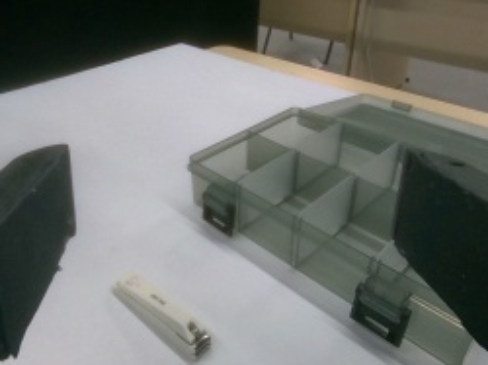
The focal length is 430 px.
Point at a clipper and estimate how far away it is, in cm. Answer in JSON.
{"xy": [162, 317], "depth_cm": 22.2}
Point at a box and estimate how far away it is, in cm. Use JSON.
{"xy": [328, 198], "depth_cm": 26.3}
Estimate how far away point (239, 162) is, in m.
0.347
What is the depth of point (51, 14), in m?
0.906
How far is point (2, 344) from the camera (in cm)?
6.5
